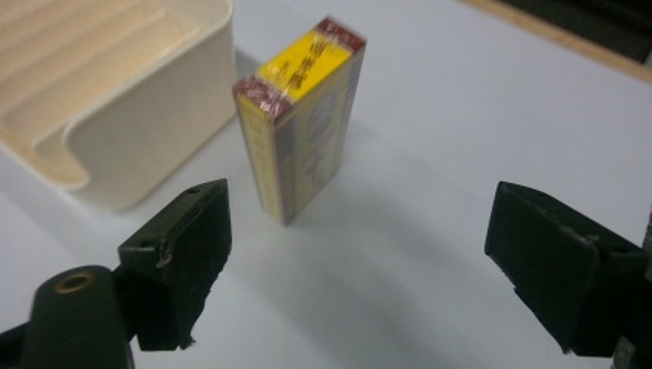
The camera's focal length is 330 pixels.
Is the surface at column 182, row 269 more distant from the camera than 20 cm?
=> no
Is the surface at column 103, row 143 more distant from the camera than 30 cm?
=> no
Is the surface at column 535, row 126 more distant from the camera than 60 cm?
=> no
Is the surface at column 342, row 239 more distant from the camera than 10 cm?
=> yes
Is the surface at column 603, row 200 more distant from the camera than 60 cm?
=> no
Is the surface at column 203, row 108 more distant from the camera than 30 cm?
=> no
